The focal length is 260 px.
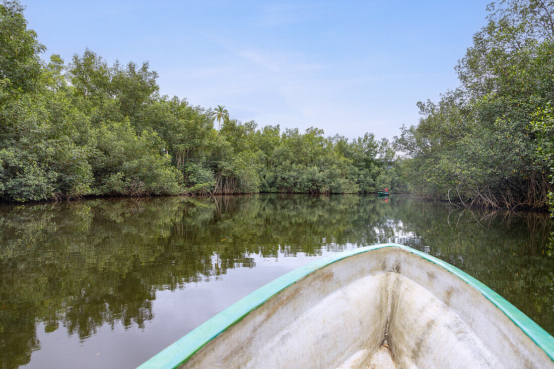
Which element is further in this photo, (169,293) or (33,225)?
(33,225)

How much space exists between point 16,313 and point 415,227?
8.93 metres

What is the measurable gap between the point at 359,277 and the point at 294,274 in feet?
2.03

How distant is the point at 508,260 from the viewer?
430cm

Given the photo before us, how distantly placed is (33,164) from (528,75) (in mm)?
17494

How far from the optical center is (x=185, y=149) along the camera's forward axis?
2438 centimetres

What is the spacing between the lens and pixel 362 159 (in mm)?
46906

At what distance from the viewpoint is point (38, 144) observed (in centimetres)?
1030

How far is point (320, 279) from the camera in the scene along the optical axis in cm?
168

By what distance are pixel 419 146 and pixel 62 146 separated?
901 inches

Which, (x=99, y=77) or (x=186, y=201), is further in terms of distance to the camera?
(x=99, y=77)

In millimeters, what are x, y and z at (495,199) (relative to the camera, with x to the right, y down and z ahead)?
(10965, 732, 13125)

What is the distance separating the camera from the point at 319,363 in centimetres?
155

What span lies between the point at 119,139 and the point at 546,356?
19565 mm

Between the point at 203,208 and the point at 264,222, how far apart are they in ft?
16.8

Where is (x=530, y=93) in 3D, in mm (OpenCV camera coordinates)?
(8002, -2877, 8266)

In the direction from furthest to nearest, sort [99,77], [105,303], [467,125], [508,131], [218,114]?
[218,114] > [99,77] > [467,125] > [508,131] > [105,303]

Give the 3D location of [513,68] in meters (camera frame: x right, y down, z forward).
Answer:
(7.81, -3.84, 8.66)

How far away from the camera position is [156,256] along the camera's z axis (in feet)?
13.9

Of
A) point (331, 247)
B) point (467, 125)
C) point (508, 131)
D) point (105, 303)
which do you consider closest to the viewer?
point (105, 303)

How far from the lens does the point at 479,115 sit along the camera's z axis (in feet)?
33.2

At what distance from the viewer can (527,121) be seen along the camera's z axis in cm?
779
